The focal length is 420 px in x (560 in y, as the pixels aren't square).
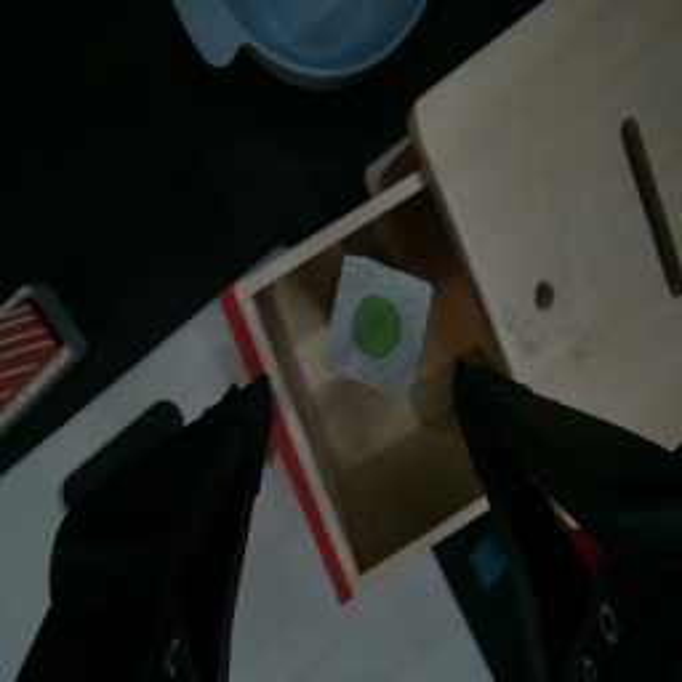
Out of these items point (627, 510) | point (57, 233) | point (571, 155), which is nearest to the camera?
point (627, 510)

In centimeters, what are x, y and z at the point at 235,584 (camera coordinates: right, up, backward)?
(-2.8, -4.7, -10.7)

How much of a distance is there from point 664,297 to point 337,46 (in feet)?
0.647

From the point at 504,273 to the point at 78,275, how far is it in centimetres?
23.4

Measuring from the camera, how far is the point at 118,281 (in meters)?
0.246

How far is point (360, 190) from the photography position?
0.261 m

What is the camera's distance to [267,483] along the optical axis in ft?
0.881

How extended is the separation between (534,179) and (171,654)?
158 millimetres

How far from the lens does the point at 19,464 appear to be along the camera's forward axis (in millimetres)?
246

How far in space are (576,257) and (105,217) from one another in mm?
247

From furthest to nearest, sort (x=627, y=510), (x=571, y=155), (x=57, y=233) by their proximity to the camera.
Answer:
(x=57, y=233), (x=571, y=155), (x=627, y=510)

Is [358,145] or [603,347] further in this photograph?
[358,145]

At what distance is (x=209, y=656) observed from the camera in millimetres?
97

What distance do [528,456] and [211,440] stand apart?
0.075m

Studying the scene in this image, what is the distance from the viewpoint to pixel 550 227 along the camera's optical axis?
0.159m

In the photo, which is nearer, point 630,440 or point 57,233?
point 630,440

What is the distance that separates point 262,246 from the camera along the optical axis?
0.839 feet

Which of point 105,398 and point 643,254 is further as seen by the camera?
point 105,398

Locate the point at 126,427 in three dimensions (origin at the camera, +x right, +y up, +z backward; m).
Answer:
(-0.133, -0.039, -0.253)

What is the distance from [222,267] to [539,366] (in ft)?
0.593

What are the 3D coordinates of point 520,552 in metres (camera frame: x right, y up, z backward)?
(0.045, -0.041, -0.106)

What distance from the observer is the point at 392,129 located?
262mm

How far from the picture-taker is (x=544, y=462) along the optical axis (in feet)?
0.299
